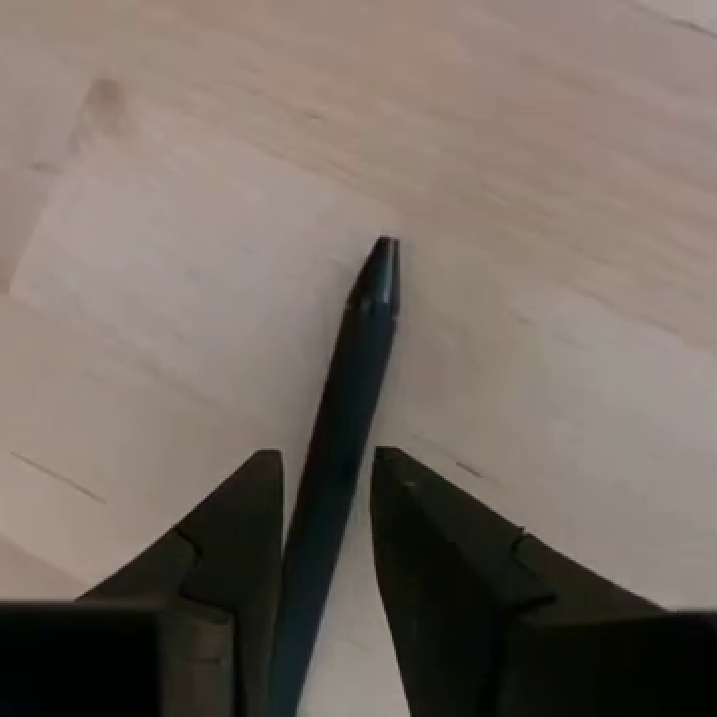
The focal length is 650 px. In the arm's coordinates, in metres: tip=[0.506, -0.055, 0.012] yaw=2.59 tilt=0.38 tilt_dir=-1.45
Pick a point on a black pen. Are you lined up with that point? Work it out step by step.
Black pen: at (355, 359)
Spot straight below the gripper: (339, 465)
Gap right in the image ≈ 0.003 m
Gap up in the image ≈ 0.020 m
Image right, in the arm's axes = (cos(yaw), sin(yaw)) = (cos(2.59), sin(2.59)) = (-0.852, 0.524)
Image up, in the arm's axes = (-sin(yaw), cos(yaw)) = (-0.524, -0.852)
Move = gap right * image right + gap up * image up = 0.003 * (-0.852, 0.524) + 0.020 * (-0.524, -0.852) = (-0.013, -0.015) m
Goal = tip + move = (0.506, -0.055) + (-0.013, -0.015) = (0.493, -0.070) m
Length of the move = sqrt((-0.013)^2 + (-0.015)^2) = 0.01985 m
Lined up (within 0.02 m)? 0.01985 < 0.02, so yes
